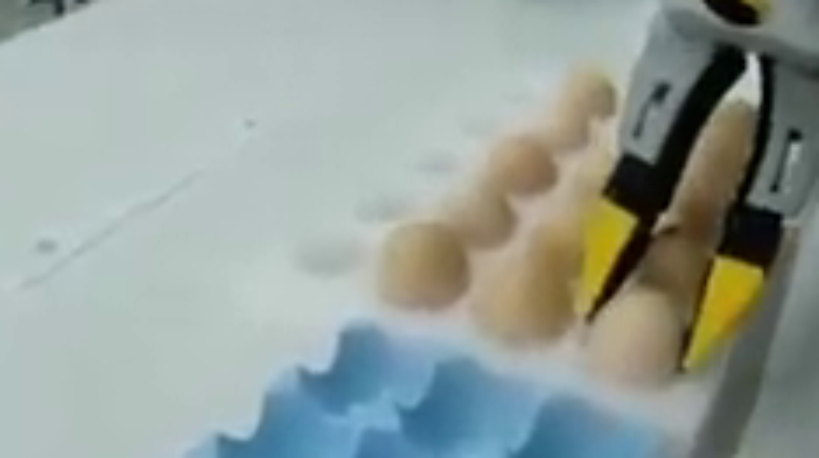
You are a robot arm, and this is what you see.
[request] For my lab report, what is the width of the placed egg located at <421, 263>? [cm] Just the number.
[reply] 4.0
